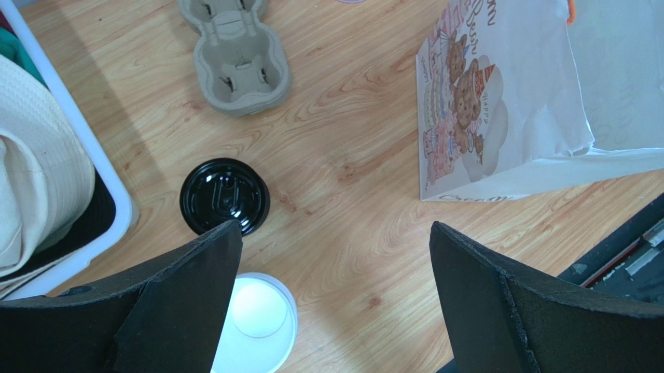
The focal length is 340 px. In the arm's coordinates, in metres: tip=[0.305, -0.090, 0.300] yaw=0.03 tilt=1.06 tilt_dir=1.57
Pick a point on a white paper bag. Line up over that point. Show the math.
White paper bag: at (499, 100)
Going straight down, the gripper lands at: (325, 246)
Error right in the picture ≈ 0.127 m
Error up in the picture ≈ 0.104 m
Picture right, in the arm's axes = (cos(yaw), sin(yaw)) = (cos(0.03), sin(0.03)) = (1.000, 0.030)
Picture up, in the arm's axes = (-sin(yaw), cos(yaw)) = (-0.030, 1.000)
Move = error right · picture right + error up · picture up = 0.127 · (1.000, 0.030) + 0.104 · (-0.030, 1.000) = (0.124, 0.108) m
Target = tip + move = (0.305, -0.090) + (0.124, 0.108) = (0.429, 0.018) m
Distance to move = √(0.124² + 0.108²) = 0.164 m
Lined up already (within 0.02 m)? 0.164 ≥ 0.02, so no
